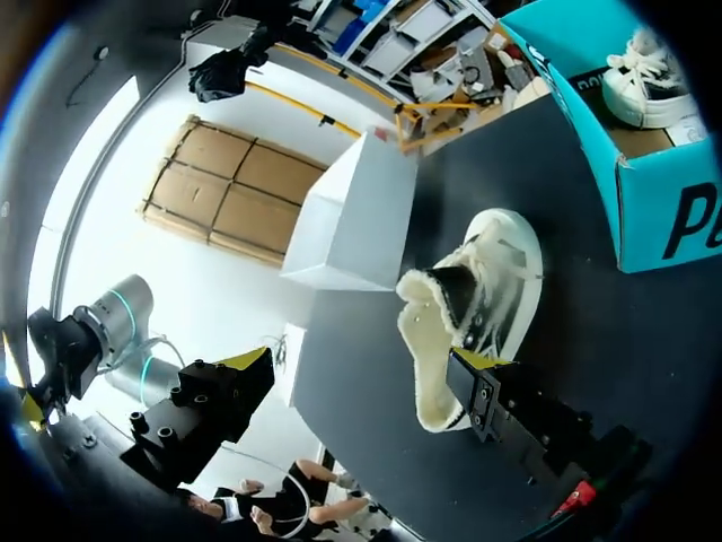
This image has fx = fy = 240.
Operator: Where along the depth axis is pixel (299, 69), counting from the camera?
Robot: about 56.6 in
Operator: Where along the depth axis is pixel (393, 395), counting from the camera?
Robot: about 13.2 in
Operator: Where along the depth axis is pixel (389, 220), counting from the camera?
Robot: about 17.0 in
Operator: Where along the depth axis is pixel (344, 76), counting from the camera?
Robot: about 54.3 in
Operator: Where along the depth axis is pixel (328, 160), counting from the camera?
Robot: about 69.3 in
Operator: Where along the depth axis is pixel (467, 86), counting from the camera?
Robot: about 43.7 in
